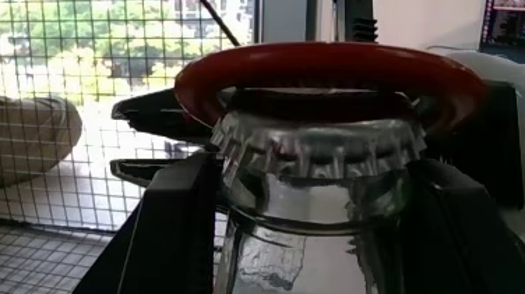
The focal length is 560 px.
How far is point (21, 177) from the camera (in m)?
0.491
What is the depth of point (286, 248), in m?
0.086
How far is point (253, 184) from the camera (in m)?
0.084
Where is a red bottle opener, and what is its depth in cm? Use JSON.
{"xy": [330, 78], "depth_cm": 7.6}
